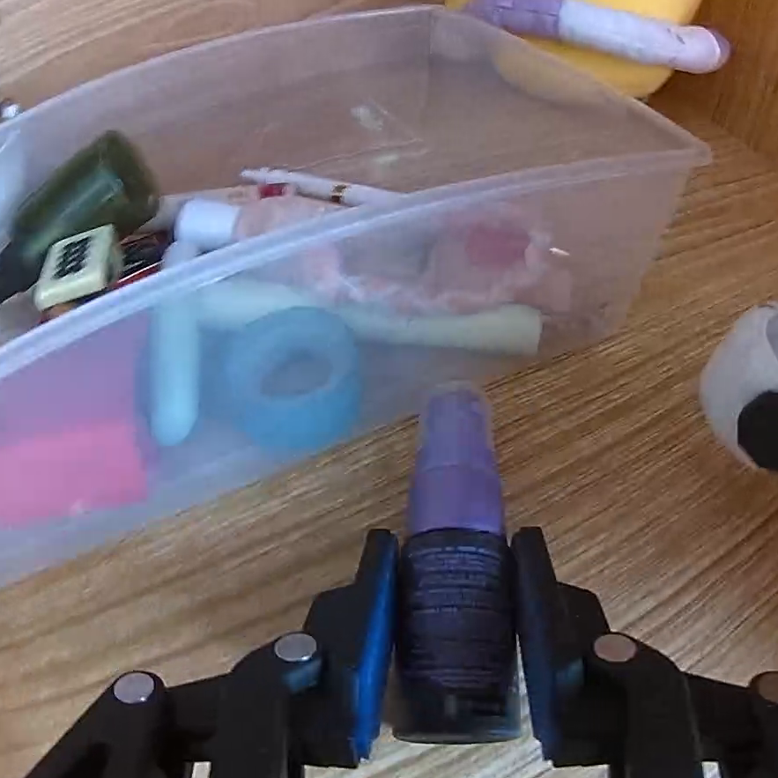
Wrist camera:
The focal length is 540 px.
Find the distance between the white cap near [777, 346] and the camera.

~11.8 cm

How wide is the purple spray bottle, for grasping purposes?

~2.3 cm

How far into the scene is the purple spray bottle, counting from the camera?

~9.4 cm

